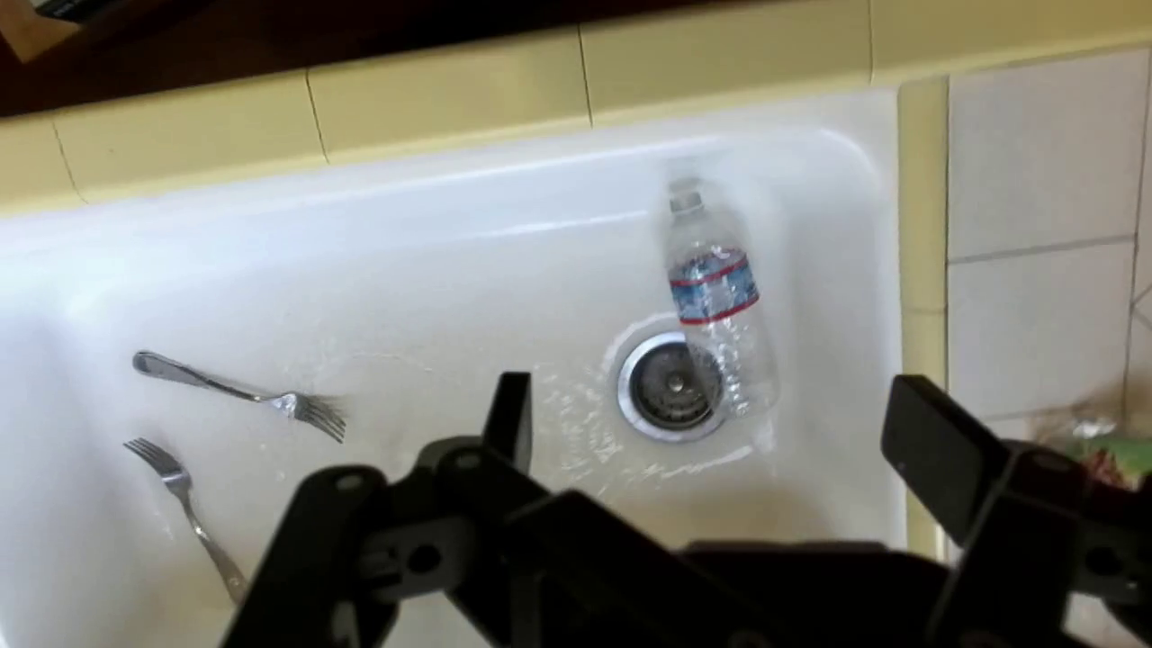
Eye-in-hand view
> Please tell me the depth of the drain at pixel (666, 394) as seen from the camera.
61.5 centimetres.
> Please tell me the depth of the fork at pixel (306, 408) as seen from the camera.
62.8 centimetres.
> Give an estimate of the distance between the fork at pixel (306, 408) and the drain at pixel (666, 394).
34.1 centimetres.
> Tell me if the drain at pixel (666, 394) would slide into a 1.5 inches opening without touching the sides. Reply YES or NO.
NO.
